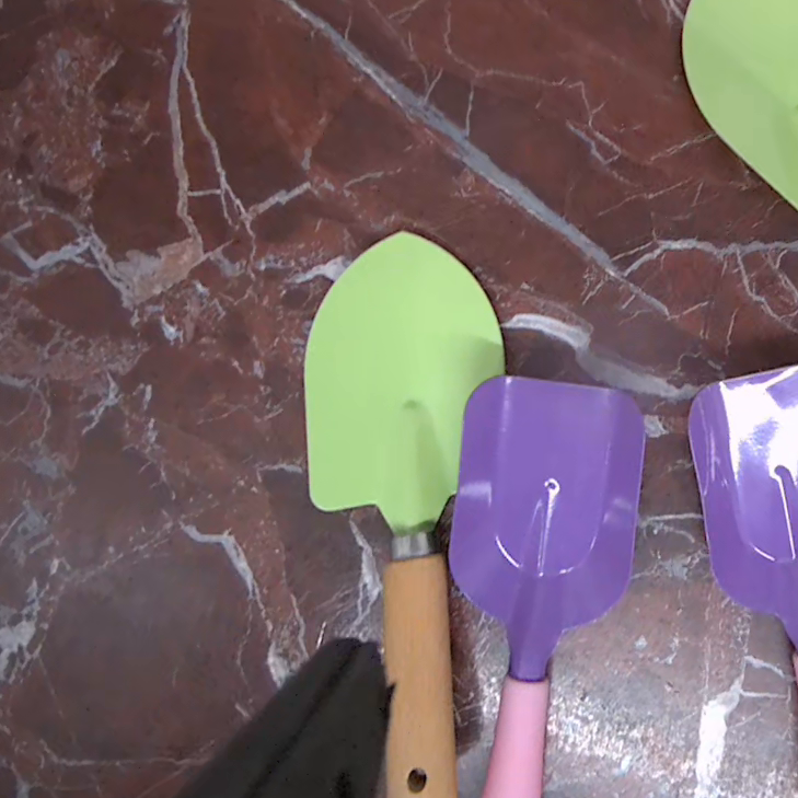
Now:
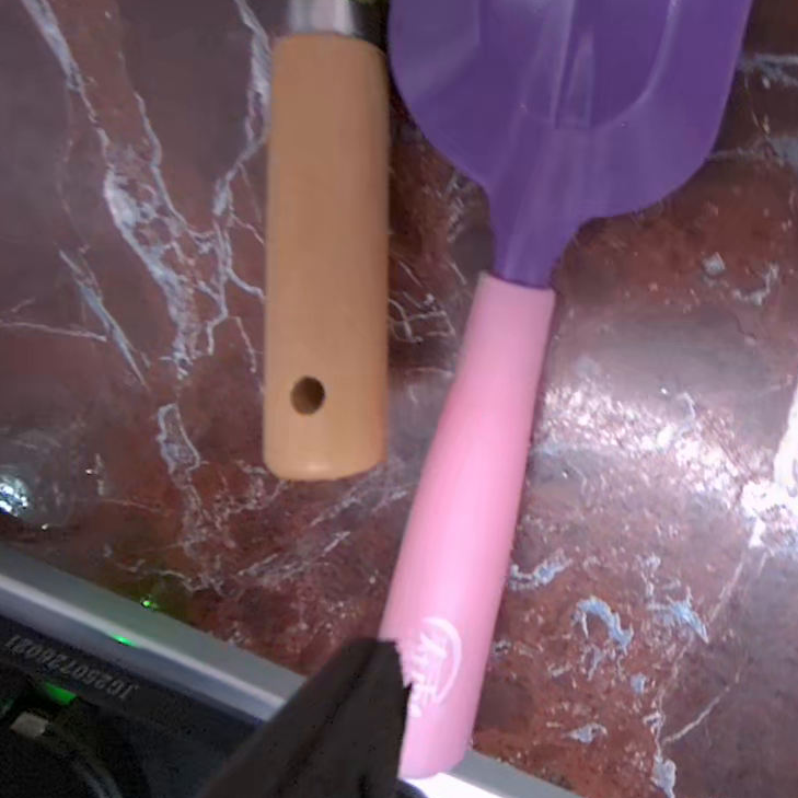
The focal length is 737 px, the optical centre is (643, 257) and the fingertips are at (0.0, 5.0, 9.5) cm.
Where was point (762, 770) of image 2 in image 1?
out of view
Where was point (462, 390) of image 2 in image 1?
[498, 757]
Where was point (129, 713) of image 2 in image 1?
out of view
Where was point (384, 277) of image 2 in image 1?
[451, 694]
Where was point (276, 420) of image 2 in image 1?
out of view
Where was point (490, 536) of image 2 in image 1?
out of view
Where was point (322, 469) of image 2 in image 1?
out of view
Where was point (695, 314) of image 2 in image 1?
[634, 677]
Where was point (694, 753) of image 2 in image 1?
out of view
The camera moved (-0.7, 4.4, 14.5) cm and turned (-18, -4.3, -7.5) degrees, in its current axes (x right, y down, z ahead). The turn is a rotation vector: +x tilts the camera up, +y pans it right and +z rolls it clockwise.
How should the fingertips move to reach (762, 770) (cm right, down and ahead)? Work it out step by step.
In image 1: out of view, so can't triangulate
Depth ≈ 19.3 cm
Right of the camera ≈ 3.1 cm
Down from the camera ≈ 12.6 cm
Offset = (right, down, depth) − fingertips = (3.1, 12.6, 19.3) − (0.0, 5.0, 9.5) = (3.1, 7.6, 9.8) cm
Between the fingers? no
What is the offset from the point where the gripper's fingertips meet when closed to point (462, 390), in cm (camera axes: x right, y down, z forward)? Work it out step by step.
In image 1: (498, 757)
Lens distortion: small
Without the rotation = (498, 757) rotated by (18, 4.3, 7.5) degrees = (530, 451)
Shift in x = 530 − 462 = 68 px
Pixels from centre = 530 − 643 = -113 px
Depth = (focal length × move right − pixels from centre × move ahead) / shift = (737 × (-0.7) − (-113) × 14.5) / 68 = (-515.9 − (-1638.5)) / 68 = 1122.6 / 68 = 16.5 cm
Right of the camera ≈ -4.0 cm
Down from the camera ≈ 2.8 cm
Offset = (right, down, depth) − fingertips = (-4.0, 2.8, 16.5) − (0.0, 5.0, 9.5) = (-4.0, -2.2, 7.0) cm
Between the fingers? no
